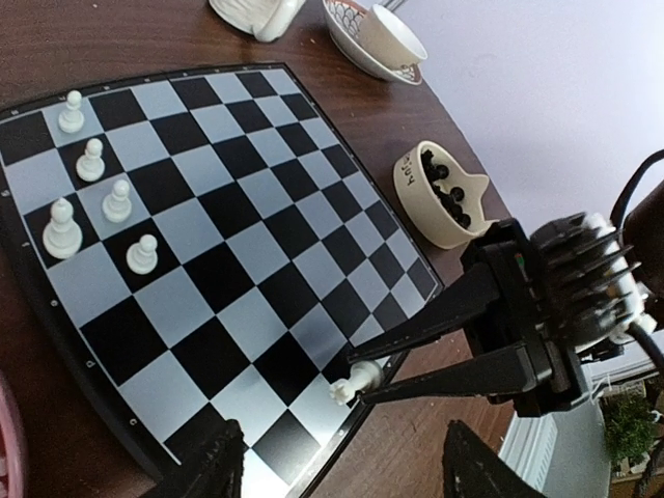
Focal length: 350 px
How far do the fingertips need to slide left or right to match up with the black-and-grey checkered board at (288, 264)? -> left: 1.4 in
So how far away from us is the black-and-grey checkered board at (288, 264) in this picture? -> 8.6 in
